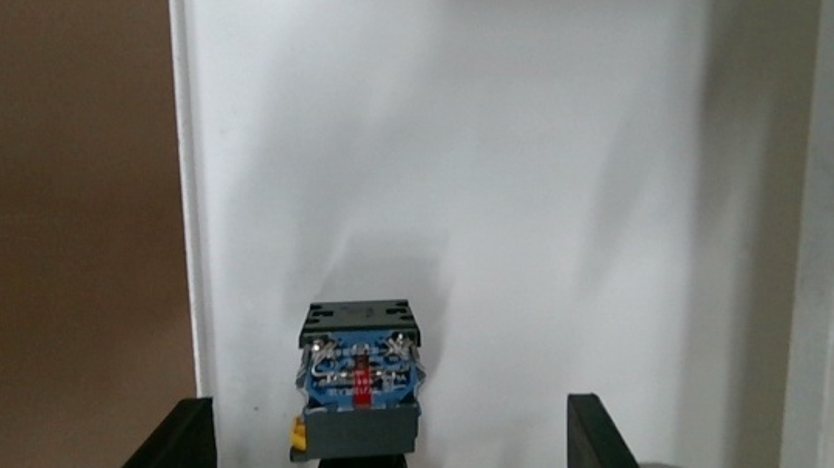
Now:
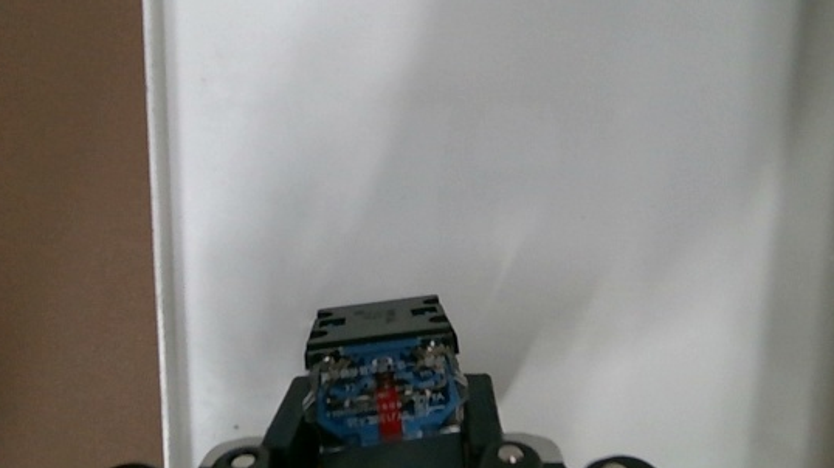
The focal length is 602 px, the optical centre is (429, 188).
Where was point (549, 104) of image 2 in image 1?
[507, 137]
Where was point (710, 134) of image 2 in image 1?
[638, 156]
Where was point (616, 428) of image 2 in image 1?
[569, 392]
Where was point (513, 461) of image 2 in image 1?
on the gripper
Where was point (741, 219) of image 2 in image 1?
[666, 223]
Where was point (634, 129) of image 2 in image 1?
[576, 154]
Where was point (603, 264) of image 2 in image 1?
[554, 261]
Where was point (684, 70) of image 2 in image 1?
[614, 106]
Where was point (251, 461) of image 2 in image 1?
on the gripper
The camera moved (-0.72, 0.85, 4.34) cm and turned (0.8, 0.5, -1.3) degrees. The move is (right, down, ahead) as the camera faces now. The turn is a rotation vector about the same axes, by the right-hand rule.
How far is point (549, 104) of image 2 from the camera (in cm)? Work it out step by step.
Same point in image 1: (507, 137)
Lens distortion: small
Corrected for the turn = (507, 137) rotated by (-0.8, -0.5, 1.3) degrees = (503, 147)
Disparity in x = 503 - 549 = -46 px
Pixels from centre = 503 - 429 = 74 px
Depth = (focal length * move right - pixels from centre * move ahead) / disparity = (602 * (-0.72) - 74 * 4.34) / (-46) = (-433.44 - 321.16) / (-46) = -754.6 / (-46) = 16.4 cm
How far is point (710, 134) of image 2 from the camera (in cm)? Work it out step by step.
Same point in image 1: (638, 156)
Lens distortion: small
Corrected for the turn = (638, 156) rotated by (-0.8, -0.5, 1.3) degrees = (633, 169)
Disparity in x = 633 - 710 = -77 px
Pixels from centre = 633 - 429 = 204 px
Depth = (focal length * move right - pixels from centre * move ahead) / disparity = (602 * (-0.72) - 204 * 4.34) / (-77) = (-433.44 - 885.36) / (-77) = -1318.8 / (-77) = 17.1 cm
